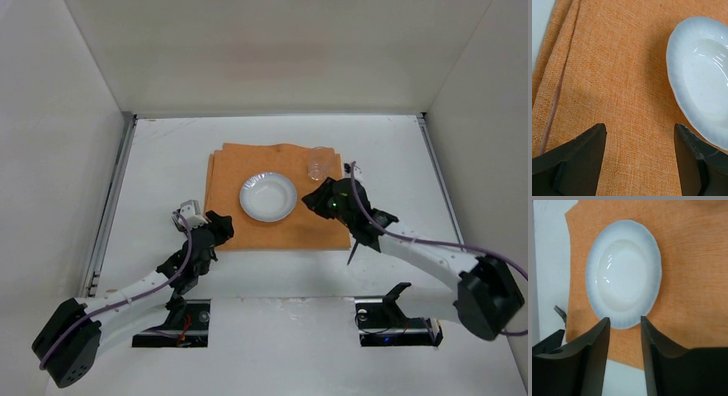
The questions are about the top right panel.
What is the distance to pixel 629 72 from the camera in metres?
0.245

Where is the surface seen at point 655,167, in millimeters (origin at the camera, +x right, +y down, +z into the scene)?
(26, 71, 216)

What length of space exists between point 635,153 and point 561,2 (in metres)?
0.177

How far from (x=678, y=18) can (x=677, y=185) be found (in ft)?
0.746

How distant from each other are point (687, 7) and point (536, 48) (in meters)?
0.227

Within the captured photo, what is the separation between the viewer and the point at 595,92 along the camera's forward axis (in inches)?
8.39

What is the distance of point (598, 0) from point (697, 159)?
0.220 metres

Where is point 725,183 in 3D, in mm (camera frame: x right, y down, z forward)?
(25, 23, 54)

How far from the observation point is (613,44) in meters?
0.245

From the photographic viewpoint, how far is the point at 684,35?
261 mm

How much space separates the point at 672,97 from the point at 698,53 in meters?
0.080

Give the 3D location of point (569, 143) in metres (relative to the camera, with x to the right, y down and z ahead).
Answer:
(-0.029, 0.022, 0.105)

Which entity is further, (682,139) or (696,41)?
(696,41)

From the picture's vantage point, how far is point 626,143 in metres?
0.212

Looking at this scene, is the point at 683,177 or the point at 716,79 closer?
the point at 683,177

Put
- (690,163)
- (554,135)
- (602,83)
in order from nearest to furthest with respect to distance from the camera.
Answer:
(690,163) < (554,135) < (602,83)

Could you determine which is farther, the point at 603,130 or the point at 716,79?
the point at 716,79

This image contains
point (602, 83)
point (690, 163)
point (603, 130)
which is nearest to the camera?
point (690, 163)

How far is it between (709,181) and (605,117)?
6.01 inches

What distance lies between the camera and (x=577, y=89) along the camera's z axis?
0.200 metres

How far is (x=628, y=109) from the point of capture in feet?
0.749

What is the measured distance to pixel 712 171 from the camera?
6.5 cm

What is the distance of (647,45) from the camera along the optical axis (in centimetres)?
27.0
